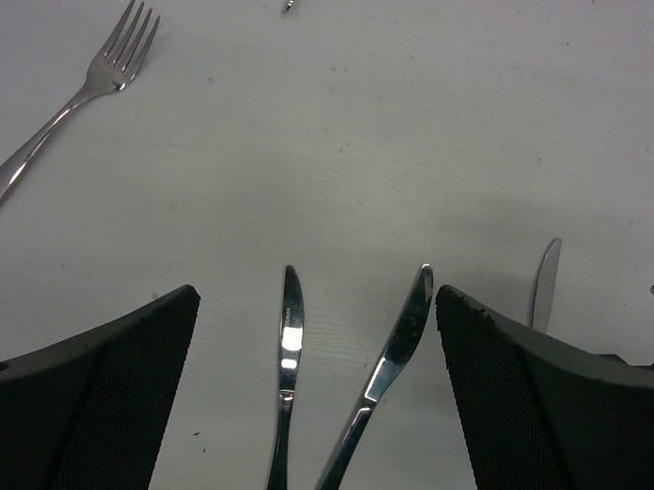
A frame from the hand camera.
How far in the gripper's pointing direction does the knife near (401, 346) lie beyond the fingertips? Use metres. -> 0.064 metres
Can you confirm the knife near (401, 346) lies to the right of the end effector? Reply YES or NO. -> YES
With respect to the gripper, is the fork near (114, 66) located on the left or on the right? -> left
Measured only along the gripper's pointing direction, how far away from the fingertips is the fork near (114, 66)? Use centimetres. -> 18.3 centimetres
